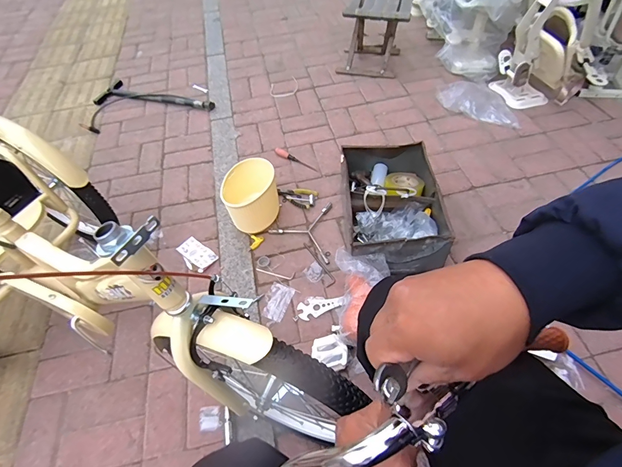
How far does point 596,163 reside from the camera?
4.076 ft

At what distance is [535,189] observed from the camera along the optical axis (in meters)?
1.187

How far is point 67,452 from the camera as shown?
0.810 metres

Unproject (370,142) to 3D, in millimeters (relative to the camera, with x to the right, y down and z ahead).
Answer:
(226, -345, 1354)

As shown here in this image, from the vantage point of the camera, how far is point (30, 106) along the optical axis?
1.615 meters

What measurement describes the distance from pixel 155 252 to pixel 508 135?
1.337 m

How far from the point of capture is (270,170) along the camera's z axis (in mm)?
1164

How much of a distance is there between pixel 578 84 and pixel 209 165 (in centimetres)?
149.3

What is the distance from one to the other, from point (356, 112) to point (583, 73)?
912 millimetres

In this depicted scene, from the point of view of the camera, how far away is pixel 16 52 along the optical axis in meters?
1.875

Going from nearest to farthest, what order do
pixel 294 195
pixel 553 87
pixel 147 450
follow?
pixel 147 450 → pixel 294 195 → pixel 553 87

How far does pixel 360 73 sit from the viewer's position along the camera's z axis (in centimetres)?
166.1

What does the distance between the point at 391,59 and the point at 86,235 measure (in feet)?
4.874

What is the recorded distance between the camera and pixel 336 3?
2075mm

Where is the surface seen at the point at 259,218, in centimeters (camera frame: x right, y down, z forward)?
(-16.5, -4.7, 115.5)

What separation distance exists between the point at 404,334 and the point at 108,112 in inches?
68.18

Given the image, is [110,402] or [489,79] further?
[489,79]

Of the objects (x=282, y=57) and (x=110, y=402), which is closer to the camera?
(x=110, y=402)

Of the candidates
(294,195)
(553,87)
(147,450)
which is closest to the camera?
(147,450)

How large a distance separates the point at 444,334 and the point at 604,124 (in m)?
1.586

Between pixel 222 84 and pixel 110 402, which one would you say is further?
pixel 222 84

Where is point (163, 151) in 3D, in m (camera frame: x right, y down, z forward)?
(-0.583, -0.322, 1.417)

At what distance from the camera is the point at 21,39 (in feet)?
6.411
